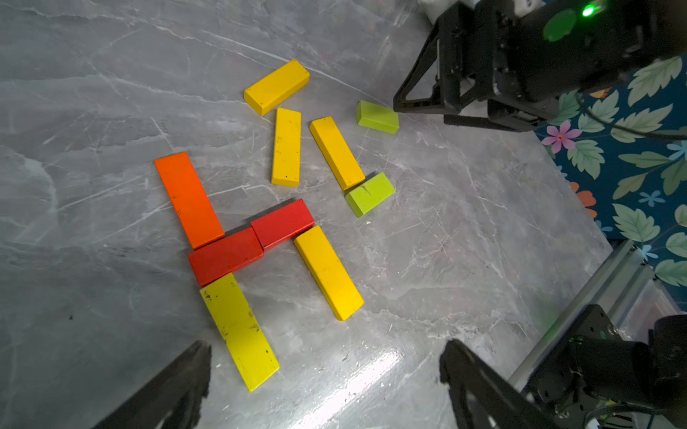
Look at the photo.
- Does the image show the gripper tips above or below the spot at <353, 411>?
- Above.
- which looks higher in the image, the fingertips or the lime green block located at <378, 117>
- The lime green block located at <378, 117>.
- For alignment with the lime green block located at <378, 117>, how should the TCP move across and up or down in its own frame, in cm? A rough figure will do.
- 7cm to the right, then 5cm up.
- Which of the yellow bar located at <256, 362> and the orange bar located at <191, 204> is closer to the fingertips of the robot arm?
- The yellow bar.
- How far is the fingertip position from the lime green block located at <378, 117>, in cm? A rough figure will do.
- 31cm.
